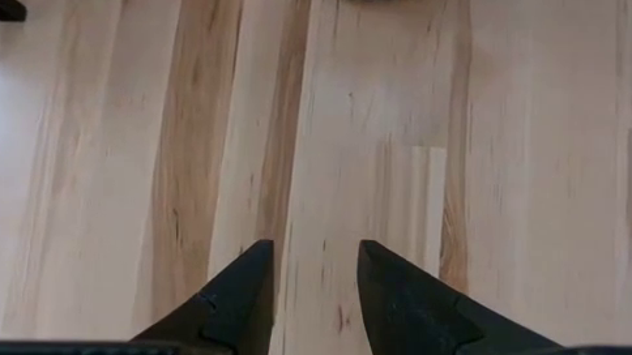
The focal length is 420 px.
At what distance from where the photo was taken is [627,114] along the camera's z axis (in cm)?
24.6

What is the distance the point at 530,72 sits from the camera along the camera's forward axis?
0.254 m

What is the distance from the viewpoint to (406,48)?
262 millimetres

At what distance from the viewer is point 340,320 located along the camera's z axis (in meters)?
0.238

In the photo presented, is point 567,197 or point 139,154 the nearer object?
point 567,197

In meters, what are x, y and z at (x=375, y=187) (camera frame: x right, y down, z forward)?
(0.034, 0.006, 0.249)

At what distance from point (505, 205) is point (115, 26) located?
0.273 metres

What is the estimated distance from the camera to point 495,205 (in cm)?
24.3

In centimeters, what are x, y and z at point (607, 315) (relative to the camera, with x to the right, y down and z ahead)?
(15.2, 7.2, 22.9)

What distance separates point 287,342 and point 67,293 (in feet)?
0.468

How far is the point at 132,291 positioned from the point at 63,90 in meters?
0.145

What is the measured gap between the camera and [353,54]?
26.4 cm

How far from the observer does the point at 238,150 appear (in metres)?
0.259

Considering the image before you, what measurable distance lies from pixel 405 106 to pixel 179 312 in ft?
0.702

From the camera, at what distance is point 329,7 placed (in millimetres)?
270

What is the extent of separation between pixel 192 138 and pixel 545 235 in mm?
211

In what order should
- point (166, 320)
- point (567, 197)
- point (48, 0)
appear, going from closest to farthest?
1. point (166, 320)
2. point (567, 197)
3. point (48, 0)

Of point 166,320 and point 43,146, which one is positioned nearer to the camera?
point 166,320

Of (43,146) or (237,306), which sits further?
(43,146)

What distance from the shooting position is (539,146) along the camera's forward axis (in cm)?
24.6

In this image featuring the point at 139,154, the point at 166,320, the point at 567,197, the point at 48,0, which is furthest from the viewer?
the point at 48,0

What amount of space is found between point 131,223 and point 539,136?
247 millimetres

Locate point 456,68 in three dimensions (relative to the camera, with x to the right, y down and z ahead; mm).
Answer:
(82, -64, 258)
